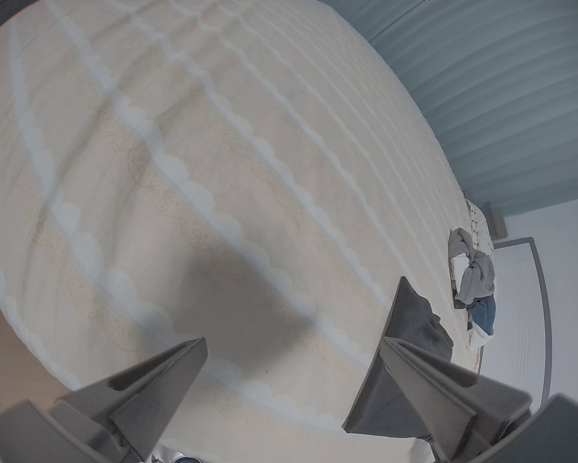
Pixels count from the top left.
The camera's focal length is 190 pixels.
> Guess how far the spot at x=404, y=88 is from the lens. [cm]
The depth is 78.6cm.
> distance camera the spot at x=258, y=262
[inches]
Roughly 5.5in from the viewpoint.
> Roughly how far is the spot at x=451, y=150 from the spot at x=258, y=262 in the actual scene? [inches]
Around 64.4in, point to point.
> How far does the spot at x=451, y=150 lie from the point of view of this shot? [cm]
I'd estimate 107.6cm.
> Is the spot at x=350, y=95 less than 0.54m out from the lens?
Yes
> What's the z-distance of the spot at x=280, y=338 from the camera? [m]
Close to 0.131m.
